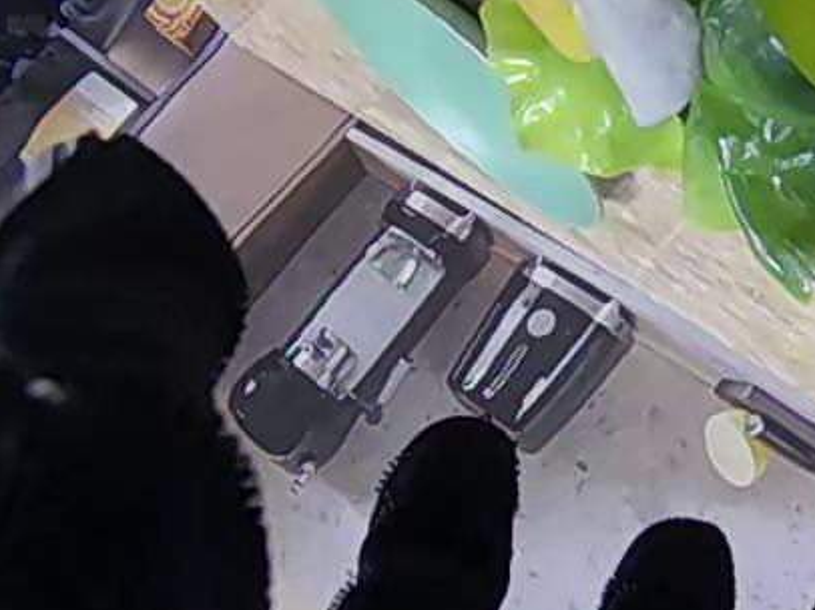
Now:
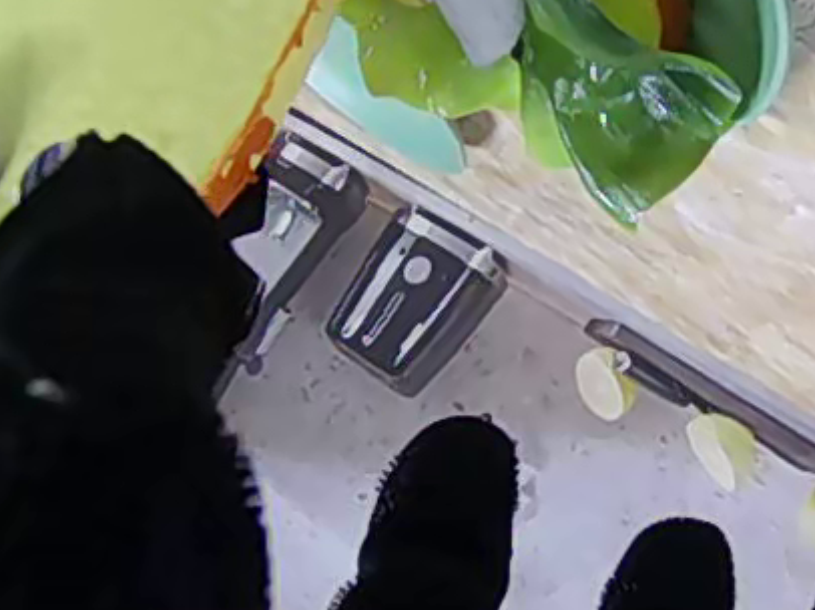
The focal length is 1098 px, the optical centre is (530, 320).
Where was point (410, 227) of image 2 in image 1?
[534, 279]
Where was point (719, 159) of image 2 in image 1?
out of view
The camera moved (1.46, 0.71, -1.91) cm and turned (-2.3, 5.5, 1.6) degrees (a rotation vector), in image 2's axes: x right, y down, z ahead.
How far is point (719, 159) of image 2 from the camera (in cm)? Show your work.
Same point in image 1: out of view, so can't triangulate
Estimated depth ≈ 36.6 cm
